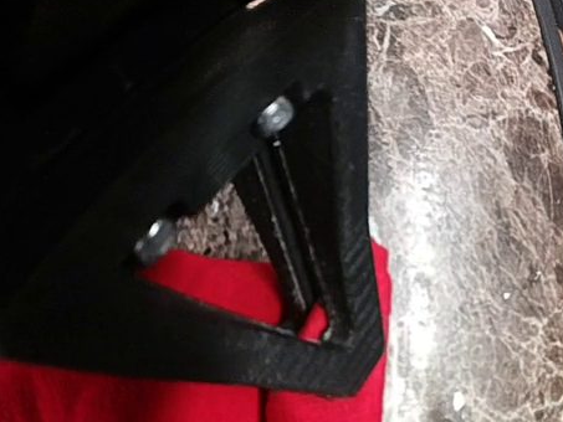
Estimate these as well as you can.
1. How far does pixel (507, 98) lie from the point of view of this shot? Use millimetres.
roughly 134 mm
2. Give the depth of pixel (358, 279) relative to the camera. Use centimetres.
roughly 8 cm
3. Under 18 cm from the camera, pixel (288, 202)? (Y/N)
Y
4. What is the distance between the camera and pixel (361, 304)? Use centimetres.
roughly 8 cm
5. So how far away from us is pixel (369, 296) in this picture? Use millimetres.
roughly 80 mm
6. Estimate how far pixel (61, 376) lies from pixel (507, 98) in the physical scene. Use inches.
roughly 6 in
